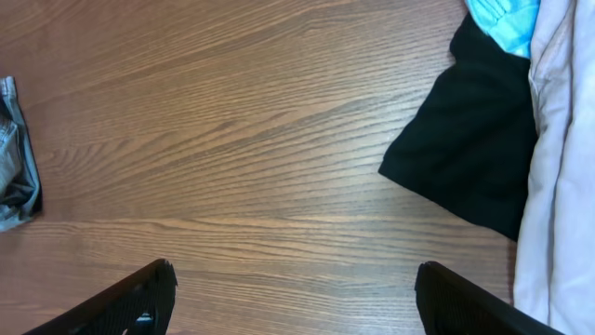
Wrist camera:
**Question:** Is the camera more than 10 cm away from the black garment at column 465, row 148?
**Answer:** Yes

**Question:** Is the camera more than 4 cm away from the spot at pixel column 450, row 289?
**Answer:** Yes

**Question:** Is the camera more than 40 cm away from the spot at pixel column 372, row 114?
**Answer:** No

